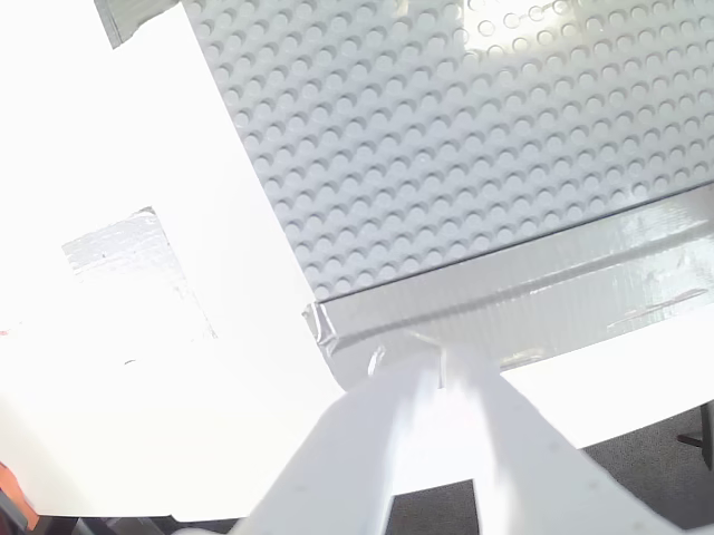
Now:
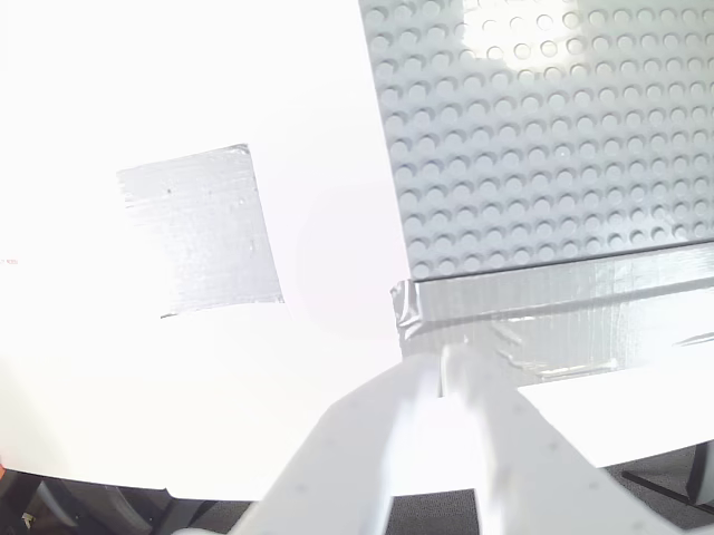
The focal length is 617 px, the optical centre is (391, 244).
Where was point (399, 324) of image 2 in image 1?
[319, 343]
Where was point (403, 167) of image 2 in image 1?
[279, 203]
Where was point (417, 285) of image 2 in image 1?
[323, 306]
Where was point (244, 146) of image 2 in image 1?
[150, 208]
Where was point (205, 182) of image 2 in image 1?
[128, 243]
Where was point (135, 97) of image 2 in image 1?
[60, 181]
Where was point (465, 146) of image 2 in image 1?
[331, 172]
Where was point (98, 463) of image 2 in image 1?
[112, 496]
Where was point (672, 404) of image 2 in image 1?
[621, 383]
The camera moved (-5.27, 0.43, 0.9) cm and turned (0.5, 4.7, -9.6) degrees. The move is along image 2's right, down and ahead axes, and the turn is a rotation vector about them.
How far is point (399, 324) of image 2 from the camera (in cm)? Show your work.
Same point in image 1: (319, 343)
Lens distortion: small
Without the rotation = (319, 343) rotated by (-0.5, -4.7, 9.6) degrees = (251, 332)
Disparity in x = 251 - 399 = -148 px
Pixels from centre = 251 - 391 = -140 px
Depth = (focal length * move right - pixels from centre * move ahead) / disparity = (617 * (-5.27) - (-140) * 0.9) / (-148) = (-3251.59 - (-126)) / (-148) = -3125.59 / (-148) = 21.1 cm
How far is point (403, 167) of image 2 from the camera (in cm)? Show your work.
Same point in image 1: (279, 203)
Lens distortion: small
Without the rotation = (279, 203) rotated by (-0.5, -4.7, 9.6) degrees = (234, 185)
Disparity in x = 234 - 403 = -169 px
Pixels from centre = 234 - 391 = -157 px
Depth = (focal length * move right - pixels from centre * move ahead) / disparity = (617 * (-5.27) - (-157) * 0.9) / (-169) = (-3251.59 - (-141.3)) / (-169) = -3110.29 / (-169) = 18.4 cm
